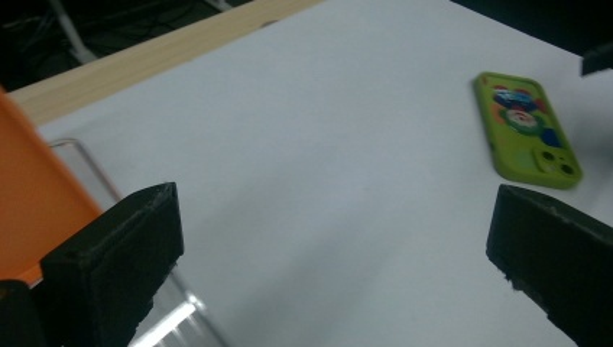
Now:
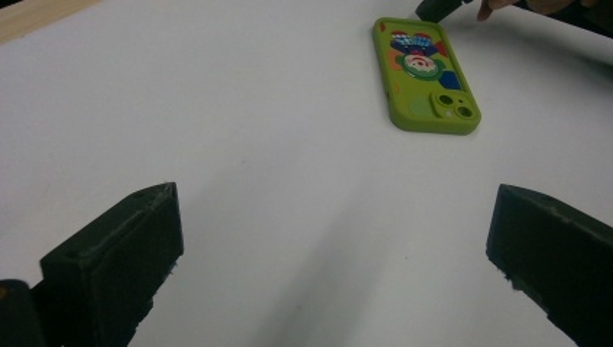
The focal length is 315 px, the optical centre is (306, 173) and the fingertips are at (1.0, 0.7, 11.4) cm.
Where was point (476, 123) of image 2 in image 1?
[578, 181]
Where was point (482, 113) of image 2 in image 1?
[584, 172]
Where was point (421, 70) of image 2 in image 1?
[522, 125]
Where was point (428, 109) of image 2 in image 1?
[531, 163]
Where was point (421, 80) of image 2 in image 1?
[523, 134]
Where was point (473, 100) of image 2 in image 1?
[574, 159]
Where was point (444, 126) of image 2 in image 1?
[546, 180]
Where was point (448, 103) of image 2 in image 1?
[550, 159]
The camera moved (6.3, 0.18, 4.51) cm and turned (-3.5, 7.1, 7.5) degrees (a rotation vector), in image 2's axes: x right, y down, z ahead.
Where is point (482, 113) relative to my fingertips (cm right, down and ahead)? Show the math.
Same point in image 1: (584, 172)
Lens distortion: small, but the shift is too small to rely on once the turn is undone
Depth ~ 28.0 cm
Right of the camera = (x - centre x) * depth / focal length = (482 - 306) * 28.0 / 315 = 15.6 cm
Down from the camera = (y - centre y) * depth / focal length = (113 - 173) * 28.0 / 315 = -5.3 cm
Offset = (right, down, depth) - fingertips = (15.6, -5.3, 28.0) - (1.0, 0.7, 11.4) = (14.6, -6.0, 16.6) cm
If I closed now, would that point be between the fingertips? no
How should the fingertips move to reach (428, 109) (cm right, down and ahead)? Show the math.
Same point in image 1: (531, 163)
Lens distortion: small
Without the rotation = (531, 163) rotated by (3.5, -7.1, -7.5) degrees = (474, 120)
Shift in x = 474 - 428 = 46 px
Pixels from centre = 474 - 306 = 168 px
Depth = (focal length * move right - pixels from centre * move ahead) / shift = (315 * 6.3 - 168 * 4.51) / 46 = (1984.5 - 757.68) / 46 = 1226.82 / 46 = 26.7 cm
Right of the camera = (x - centre x) * depth / focal length = (428 - 306) * 26.7 / 315 = 10.3 cm
Down from the camera = (y - centre y) * depth / focal length = (109 - 173) * 26.7 / 315 = -5.4 cm
Offset = (right, down, depth) - fingertips = (10.3, -5.4, 26.7) - (1.0, 0.7, 11.4) = (9.3, -6.1, 15.3) cm
If I closed now, would that point be between the fingertips? no
